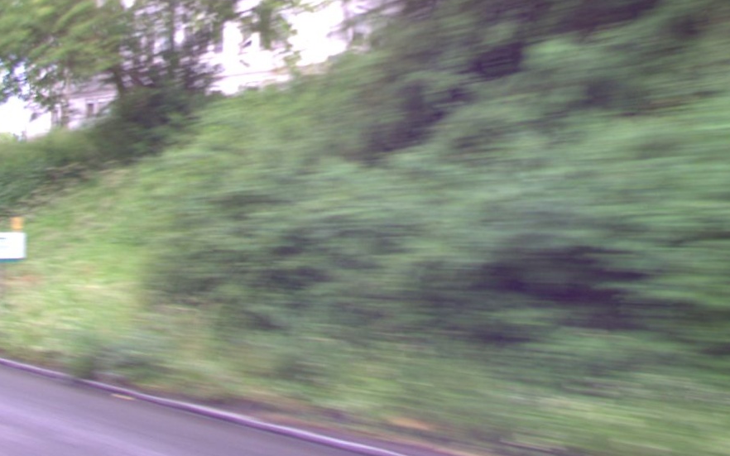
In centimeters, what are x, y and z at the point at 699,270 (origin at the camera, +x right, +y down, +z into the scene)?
(219, 27, 540)

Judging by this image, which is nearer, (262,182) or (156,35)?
(262,182)

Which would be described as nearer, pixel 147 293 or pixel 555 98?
pixel 555 98

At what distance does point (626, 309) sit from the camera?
18.9ft

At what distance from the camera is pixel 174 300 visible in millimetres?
8936

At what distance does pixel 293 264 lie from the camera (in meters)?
7.79

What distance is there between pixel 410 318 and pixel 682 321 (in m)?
2.25

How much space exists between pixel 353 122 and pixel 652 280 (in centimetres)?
610

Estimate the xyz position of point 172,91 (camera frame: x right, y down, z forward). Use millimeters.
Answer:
(-4119, -2836, 17592)

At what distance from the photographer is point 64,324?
31.4ft

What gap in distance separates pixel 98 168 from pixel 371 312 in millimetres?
12735

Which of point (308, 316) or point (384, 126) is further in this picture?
point (384, 126)

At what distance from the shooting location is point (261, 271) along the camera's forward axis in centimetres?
782

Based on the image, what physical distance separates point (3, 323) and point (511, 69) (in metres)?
7.05

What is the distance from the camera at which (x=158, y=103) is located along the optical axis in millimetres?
18330

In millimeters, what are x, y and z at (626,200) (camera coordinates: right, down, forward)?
(1833, -187, 5758)

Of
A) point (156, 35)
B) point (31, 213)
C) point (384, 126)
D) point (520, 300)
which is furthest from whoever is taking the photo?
point (156, 35)

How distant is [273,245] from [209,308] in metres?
1.54

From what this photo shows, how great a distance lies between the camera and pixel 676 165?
231 inches

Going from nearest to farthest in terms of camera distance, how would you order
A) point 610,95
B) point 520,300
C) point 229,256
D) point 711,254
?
1. point 711,254
2. point 520,300
3. point 610,95
4. point 229,256

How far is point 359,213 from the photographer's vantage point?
744cm

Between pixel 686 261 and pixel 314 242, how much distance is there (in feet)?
13.2

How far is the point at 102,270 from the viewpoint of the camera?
482 inches
